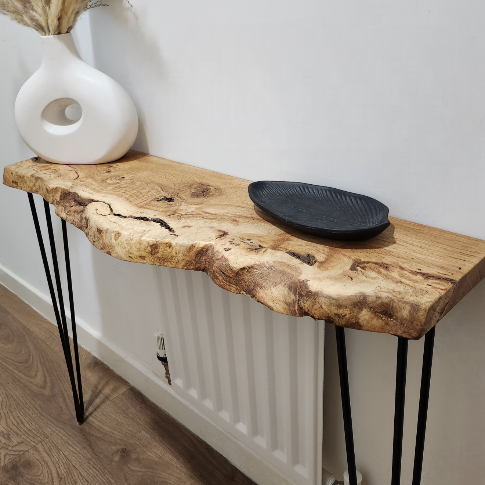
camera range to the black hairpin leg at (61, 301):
1.83 m
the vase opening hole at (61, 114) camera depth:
1.62 m
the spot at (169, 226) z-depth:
1.24 m
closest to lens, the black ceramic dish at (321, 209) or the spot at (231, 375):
The black ceramic dish at (321, 209)
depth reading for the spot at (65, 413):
2.13 m
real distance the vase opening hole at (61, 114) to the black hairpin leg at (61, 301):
0.50 m
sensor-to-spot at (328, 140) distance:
1.32 m
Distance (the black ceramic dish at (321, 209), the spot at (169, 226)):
0.28 m
